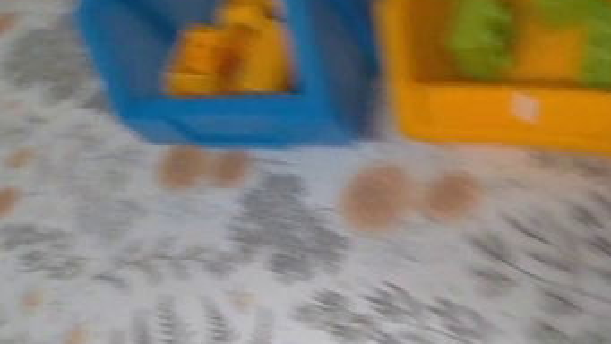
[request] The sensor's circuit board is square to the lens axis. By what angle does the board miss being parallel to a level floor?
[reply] about 41°
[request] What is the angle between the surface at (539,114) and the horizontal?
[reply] about 49°
